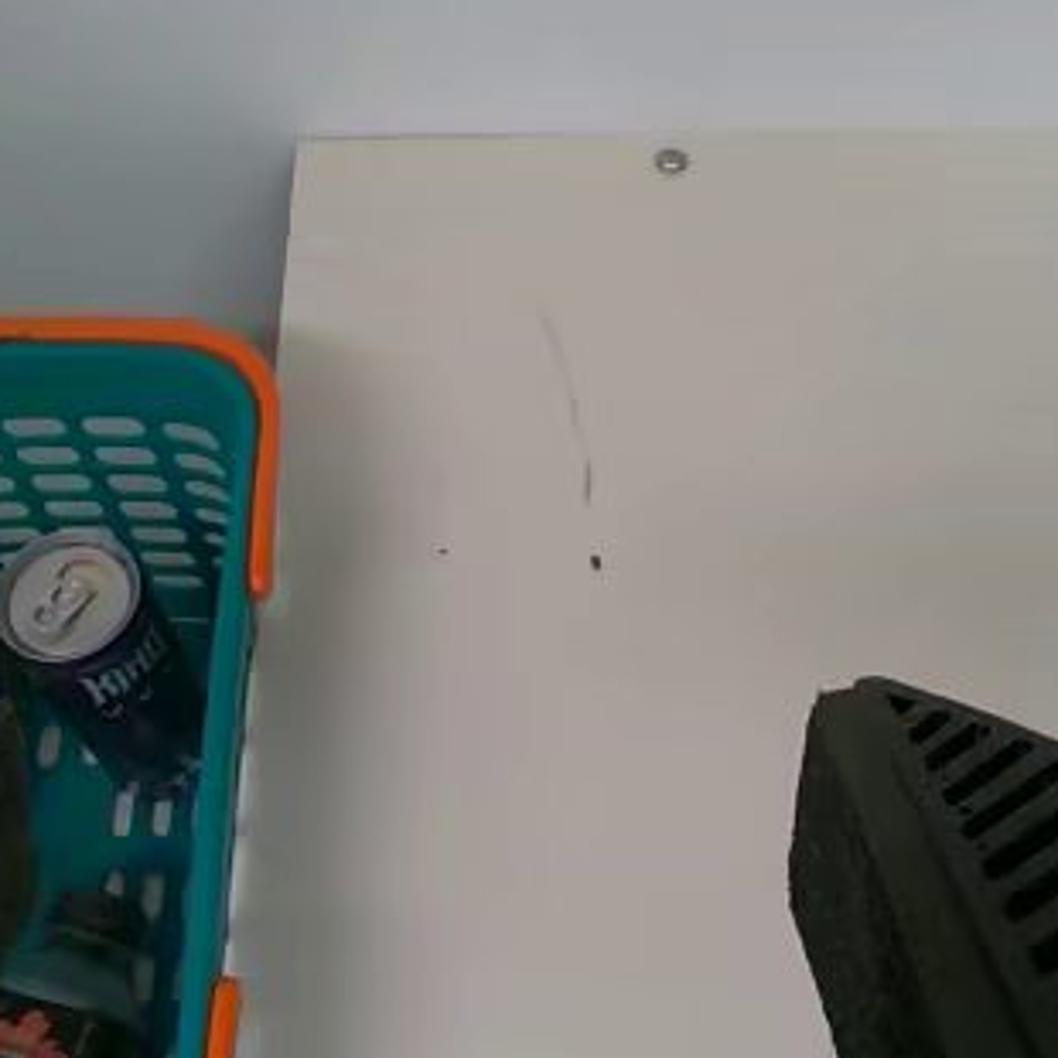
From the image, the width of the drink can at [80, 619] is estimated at 5 cm.
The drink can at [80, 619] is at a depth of 49 cm.
